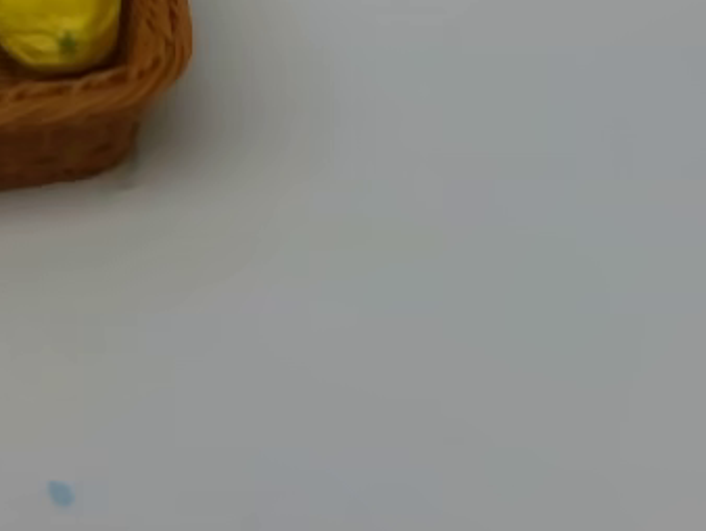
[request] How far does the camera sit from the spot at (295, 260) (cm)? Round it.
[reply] In this image, the depth of the spot at (295, 260) is roughly 52 cm.
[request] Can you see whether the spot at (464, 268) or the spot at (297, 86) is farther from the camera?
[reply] Measured from the camera, the farther of the spot at (464, 268) and the spot at (297, 86) is the spot at (297, 86).
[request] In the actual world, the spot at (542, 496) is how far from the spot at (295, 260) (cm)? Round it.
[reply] distance from the spot at (542, 496) to the spot at (295, 260) is roughly 15 cm
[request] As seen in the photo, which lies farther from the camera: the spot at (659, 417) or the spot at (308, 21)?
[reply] Of the spot at (659, 417) and the spot at (308, 21), the one sitting further away is the spot at (308, 21).
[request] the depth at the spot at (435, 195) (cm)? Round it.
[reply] The picture puts the spot at (435, 195) at a depth of 55 cm.
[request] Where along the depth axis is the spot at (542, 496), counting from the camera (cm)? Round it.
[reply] The spot at (542, 496) has a depth from the camera of 44 cm.
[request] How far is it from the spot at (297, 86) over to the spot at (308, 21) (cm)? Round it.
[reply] The vector from the spot at (297, 86) to the spot at (308, 21) has a length of 5 cm.
